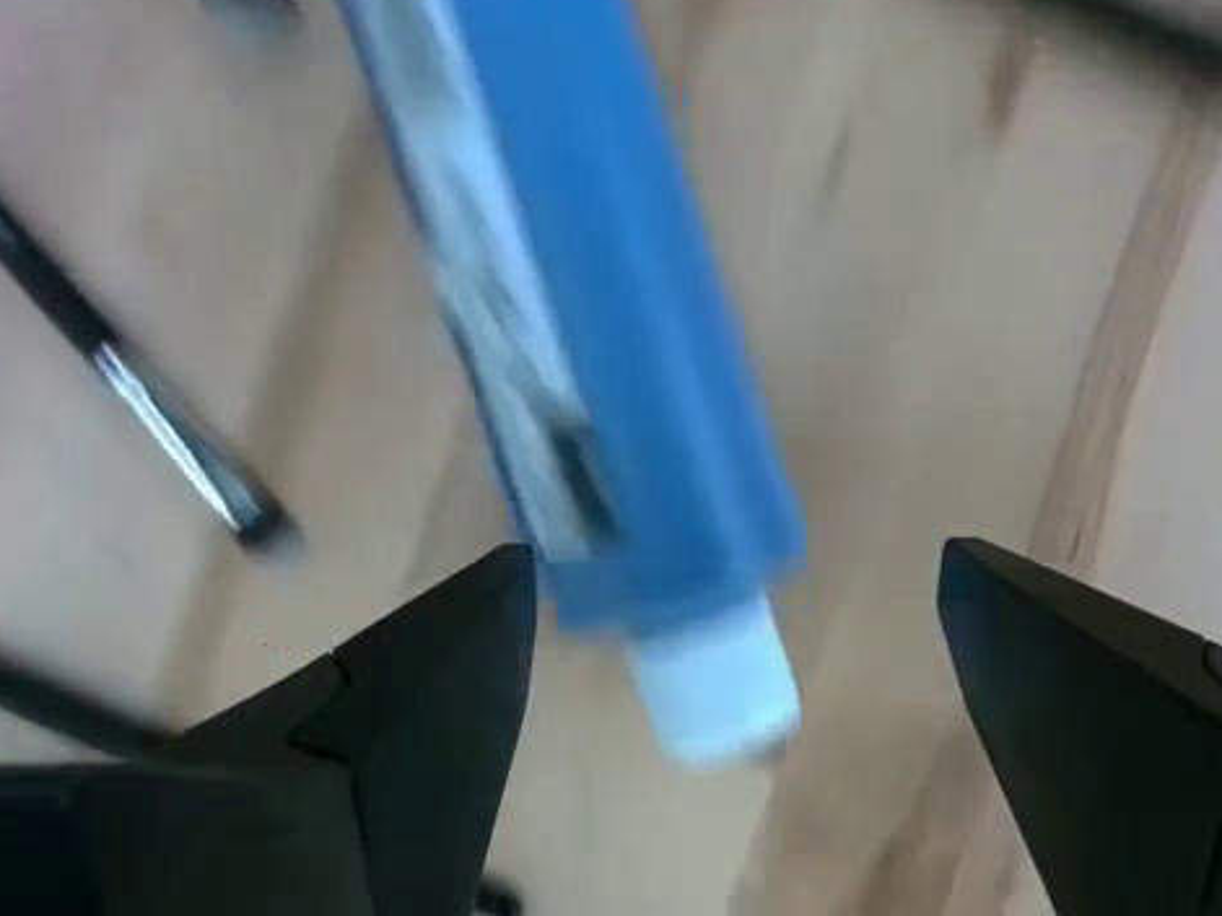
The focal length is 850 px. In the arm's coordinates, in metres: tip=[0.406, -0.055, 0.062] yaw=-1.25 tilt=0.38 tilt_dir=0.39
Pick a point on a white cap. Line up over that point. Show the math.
White cap: at (709, 696)
Spot straight below the gripper: (746, 566)
Error right in the picture ≈ -0.005 m
Error up in the picture ≈ -0.022 m
Picture right, in the arm's axes = (cos(yaw), sin(yaw)) = (cos(-1.25), sin(-1.25)) = (0.315, -0.949)
Picture up, in the arm's axes = (-sin(yaw), cos(yaw)) = (0.949, 0.315)
Move = error right * picture right + error up * picture up = -0.005 * (0.315, -0.949) + (-0.022) * (0.949, 0.315) = (-0.022, -0.002) m
Target = tip + move = (0.406, -0.055) + (-0.022, -0.002) = (0.384, -0.057) m
Length of the move = sqrt((-0.022)^2 + (-0.002)^2) = 0.022 m
Already lined up (within 0.02 m)? 0.022 >= 0.02, so no
